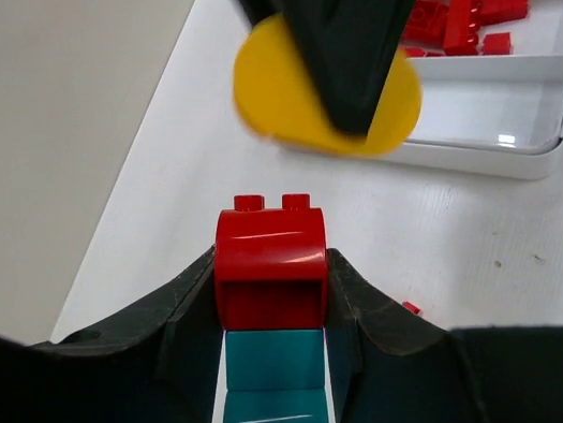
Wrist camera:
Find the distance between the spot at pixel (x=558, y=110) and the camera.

approx. 0.323 m

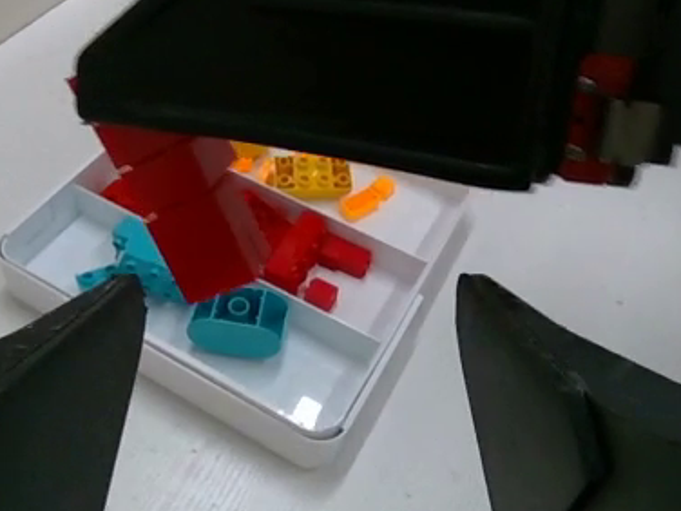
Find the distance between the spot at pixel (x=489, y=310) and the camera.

approx. 0.120 m

